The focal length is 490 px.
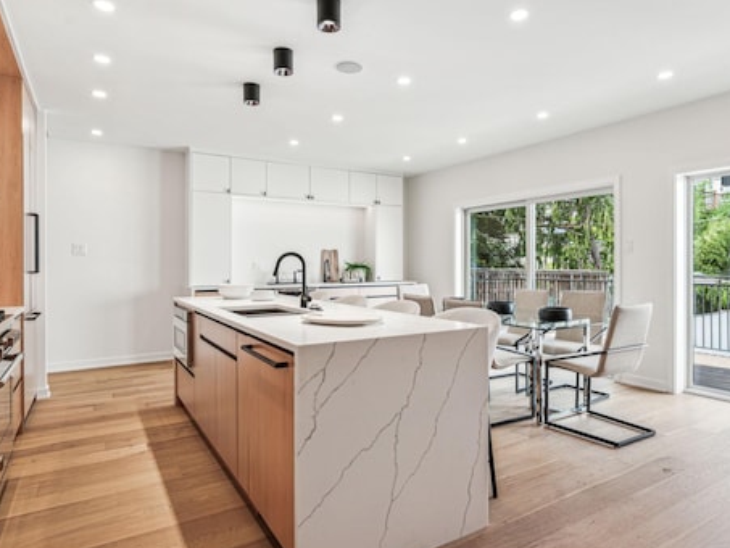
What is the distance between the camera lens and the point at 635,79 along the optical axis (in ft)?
11.4

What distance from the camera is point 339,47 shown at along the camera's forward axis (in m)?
3.04

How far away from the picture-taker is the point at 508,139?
207 inches

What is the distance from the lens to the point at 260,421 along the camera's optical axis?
80.0 inches

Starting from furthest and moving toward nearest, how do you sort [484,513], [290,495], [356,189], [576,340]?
1. [356,189]
2. [576,340]
3. [484,513]
4. [290,495]

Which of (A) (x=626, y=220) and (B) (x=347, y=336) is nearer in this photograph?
(B) (x=347, y=336)

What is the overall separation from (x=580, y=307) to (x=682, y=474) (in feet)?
6.74

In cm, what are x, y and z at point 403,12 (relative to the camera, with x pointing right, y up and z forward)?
(21, 141, 261)

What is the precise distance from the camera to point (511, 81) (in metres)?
3.57

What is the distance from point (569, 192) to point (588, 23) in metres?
2.69

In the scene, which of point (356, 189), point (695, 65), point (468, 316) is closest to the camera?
point (468, 316)

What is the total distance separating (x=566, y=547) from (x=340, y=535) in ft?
3.09

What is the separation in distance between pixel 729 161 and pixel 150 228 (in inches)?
229

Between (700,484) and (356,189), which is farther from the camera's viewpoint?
(356,189)

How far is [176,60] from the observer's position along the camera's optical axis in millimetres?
3288

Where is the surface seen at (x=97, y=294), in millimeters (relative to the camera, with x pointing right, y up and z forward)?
(-2995, -223, 5680)

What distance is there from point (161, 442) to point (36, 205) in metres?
2.29

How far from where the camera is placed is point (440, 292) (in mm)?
6910

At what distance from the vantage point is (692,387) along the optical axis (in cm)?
421

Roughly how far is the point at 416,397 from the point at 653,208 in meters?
3.56

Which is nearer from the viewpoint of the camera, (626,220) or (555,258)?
(626,220)

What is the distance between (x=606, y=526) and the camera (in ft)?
6.91

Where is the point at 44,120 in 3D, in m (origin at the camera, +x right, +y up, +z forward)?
(-2.87, 1.39, 4.53)
